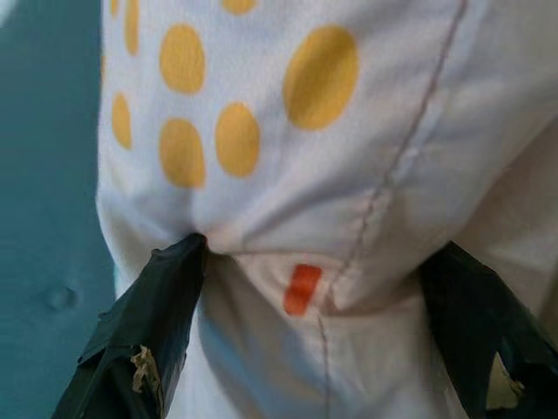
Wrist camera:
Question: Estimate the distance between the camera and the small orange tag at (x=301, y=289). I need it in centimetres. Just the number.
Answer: 8.5

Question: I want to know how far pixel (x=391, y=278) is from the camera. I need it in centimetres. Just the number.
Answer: 8.4

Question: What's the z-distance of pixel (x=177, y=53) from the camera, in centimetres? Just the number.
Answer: 7.2

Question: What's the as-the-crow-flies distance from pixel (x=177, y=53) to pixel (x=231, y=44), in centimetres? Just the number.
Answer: 1.3

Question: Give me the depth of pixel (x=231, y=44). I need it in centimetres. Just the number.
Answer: 6.6

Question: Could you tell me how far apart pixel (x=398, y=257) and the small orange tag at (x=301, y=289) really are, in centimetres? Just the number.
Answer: 2.4

